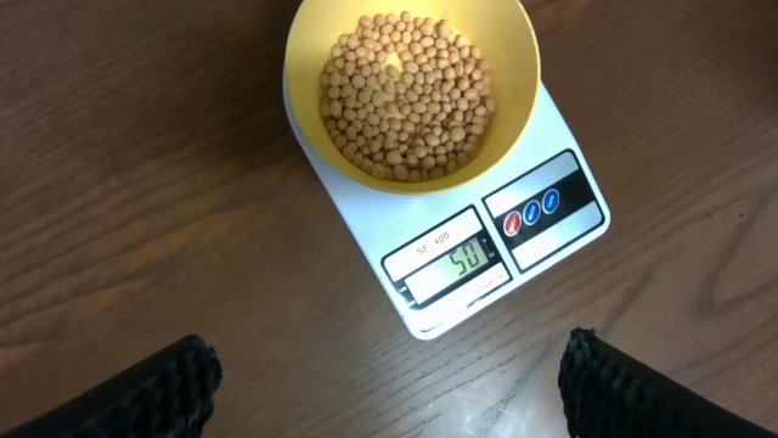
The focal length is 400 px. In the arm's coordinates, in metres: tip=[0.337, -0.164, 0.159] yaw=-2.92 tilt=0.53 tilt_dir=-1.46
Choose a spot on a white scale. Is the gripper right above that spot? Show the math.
White scale: at (457, 243)
Going straight down, the gripper lands at: (373, 289)
Offset right in the image ≈ 0.051 m
Offset up in the image ≈ 0.031 m
Image right, in the arm's axes = (cos(yaw), sin(yaw)) = (cos(-2.92), sin(-2.92)) = (-0.976, -0.220)
Image up, in the arm's axes = (-sin(yaw), cos(yaw)) = (0.220, -0.976)
Move = offset right · image right + offset up · image up = 0.051 · (-0.976, -0.220) + 0.031 · (0.220, -0.976) = (-0.043, -0.041) m
New position = tip + move = (0.337, -0.164) + (-0.043, -0.041) = (0.294, -0.205) m
Distance to move = √((-0.043)² + (-0.041)²) = 0.059 m
Lined up (within 0.02 m)? 0.059 ≥ 0.02, so no
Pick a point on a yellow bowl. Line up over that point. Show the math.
Yellow bowl: at (492, 22)
Going straight down, the gripper lands at: (373, 289)
Offset right in the image ≈ 0.059 m
Offset up in the image ≈ 0.149 m
Image right, in the arm's axes = (cos(yaw), sin(yaw)) = (cos(-2.92), sin(-2.92)) = (-0.976, -0.220)
Image up, in the arm's axes = (-sin(yaw), cos(yaw)) = (0.220, -0.976)
Move = offset right · image right + offset up · image up = 0.059 · (-0.976, -0.220) + 0.149 · (0.220, -0.976) = (-0.025, -0.158) m
New position = tip + move = (0.337, -0.164) + (-0.025, -0.158) = (0.312, -0.322) m
Distance to move = √((-0.025)² + (-0.158)²) = 0.160 m
Lined up to begin with (within 0.02 m)? 0.160 ≥ 0.02, so no
